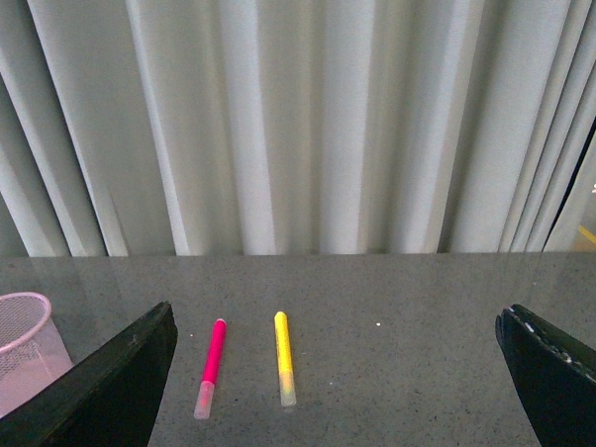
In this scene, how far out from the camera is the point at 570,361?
0.07 m

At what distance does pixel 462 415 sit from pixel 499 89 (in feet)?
1.37

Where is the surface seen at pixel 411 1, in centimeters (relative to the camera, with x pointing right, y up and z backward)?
(15.1, 29.6, -52.2)

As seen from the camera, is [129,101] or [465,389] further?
[129,101]

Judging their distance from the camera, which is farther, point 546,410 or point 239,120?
point 239,120

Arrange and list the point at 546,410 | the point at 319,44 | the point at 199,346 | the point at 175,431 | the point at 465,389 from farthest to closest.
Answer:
the point at 319,44
the point at 199,346
the point at 465,389
the point at 175,431
the point at 546,410

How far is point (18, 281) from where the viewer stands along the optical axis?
616 millimetres

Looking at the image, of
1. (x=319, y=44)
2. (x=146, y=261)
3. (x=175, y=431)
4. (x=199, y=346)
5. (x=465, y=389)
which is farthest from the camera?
(x=146, y=261)

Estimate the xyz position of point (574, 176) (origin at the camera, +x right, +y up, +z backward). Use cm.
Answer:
(42.4, 7.2, -59.9)

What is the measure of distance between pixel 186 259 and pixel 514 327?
62.0 centimetres

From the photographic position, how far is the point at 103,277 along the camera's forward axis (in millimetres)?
620

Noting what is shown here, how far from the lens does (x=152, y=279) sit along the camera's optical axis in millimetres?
615

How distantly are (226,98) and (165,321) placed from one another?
53.2cm

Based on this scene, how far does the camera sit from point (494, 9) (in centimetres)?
50.6

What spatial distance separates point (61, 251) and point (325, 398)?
0.53 meters

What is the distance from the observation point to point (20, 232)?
25.52 inches

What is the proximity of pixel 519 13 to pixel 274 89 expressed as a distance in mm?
321

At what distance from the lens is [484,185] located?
1.997 feet

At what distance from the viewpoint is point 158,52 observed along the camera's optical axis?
506 mm

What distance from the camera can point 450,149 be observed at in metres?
0.57

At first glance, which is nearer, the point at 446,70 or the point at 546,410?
the point at 546,410

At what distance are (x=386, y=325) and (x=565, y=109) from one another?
380 millimetres

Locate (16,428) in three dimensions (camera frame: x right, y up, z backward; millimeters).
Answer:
(-44, -32, -60)
